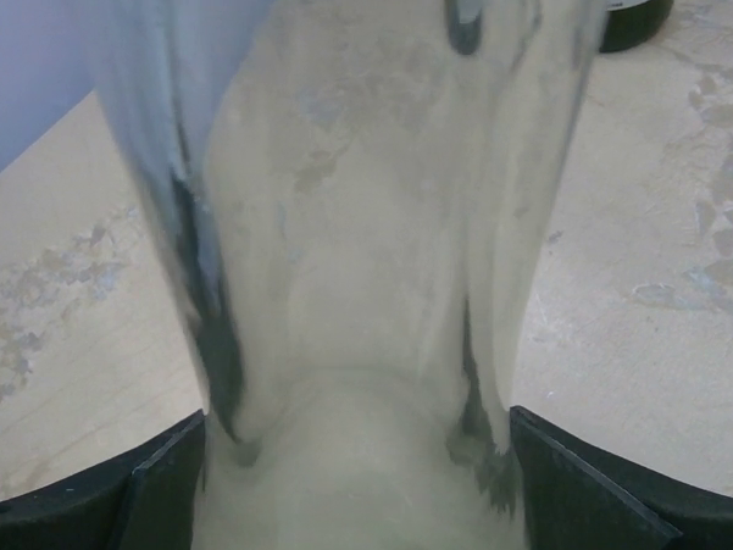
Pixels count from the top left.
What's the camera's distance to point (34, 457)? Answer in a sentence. The depth is 35.3 cm.
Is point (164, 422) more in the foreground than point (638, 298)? No
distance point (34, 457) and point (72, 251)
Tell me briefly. Straight line: 16.8 cm.
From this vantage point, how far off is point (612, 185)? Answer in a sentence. The camera is 30.8 cm from point (612, 185).
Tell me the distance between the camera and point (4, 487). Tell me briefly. Roughly 35.0 cm from the viewpoint.
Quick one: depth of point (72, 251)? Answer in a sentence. I'd estimate 44.0 cm.
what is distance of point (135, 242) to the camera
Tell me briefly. Around 42.0 cm.
